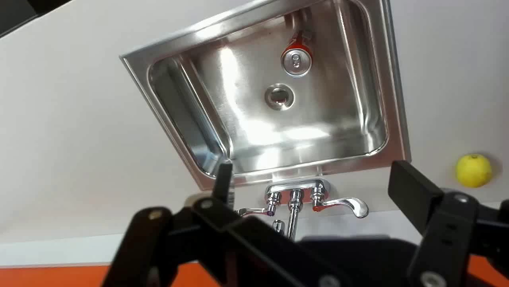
The scene depth at the faucet near (299, 192) is 64.1cm.
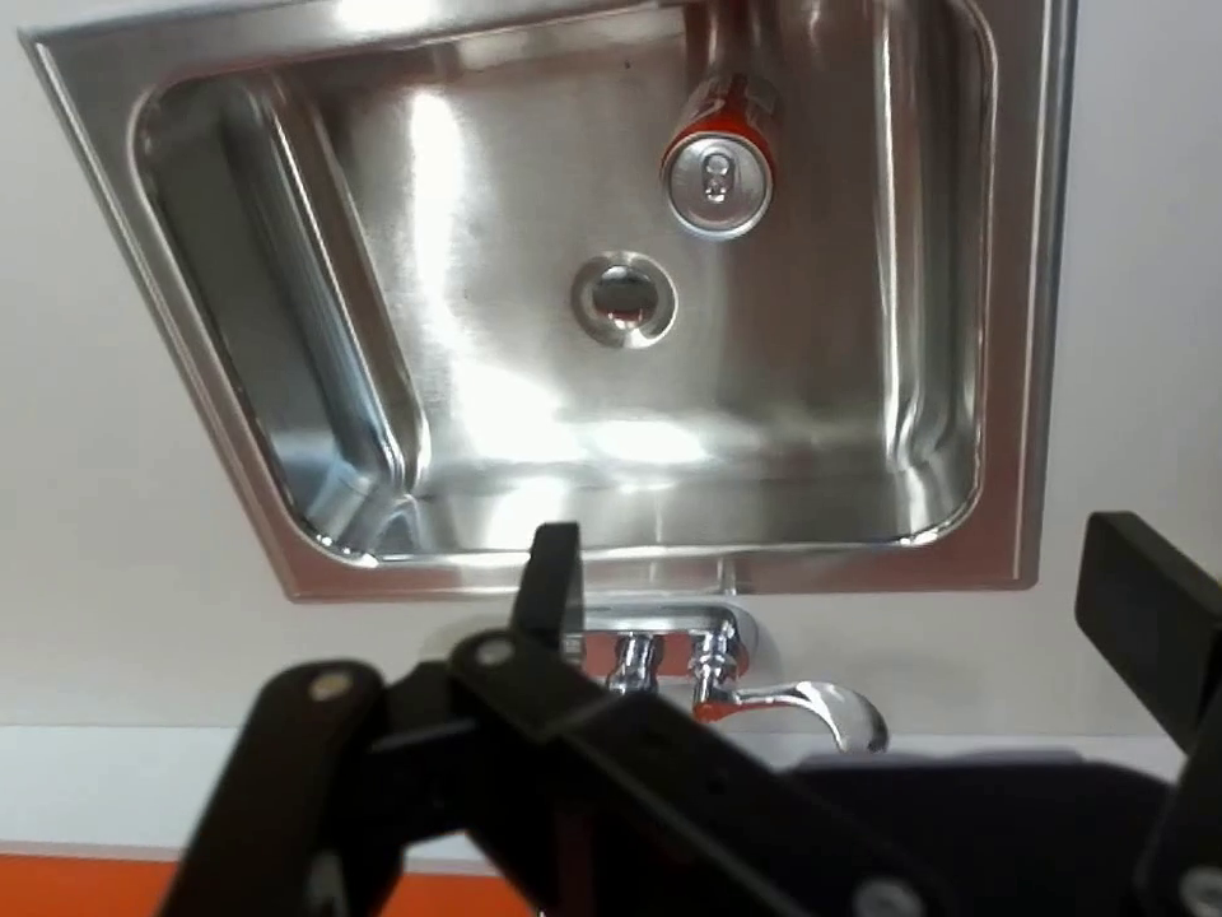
The scene depth at the faucet near (679, 641) is 58.5cm.
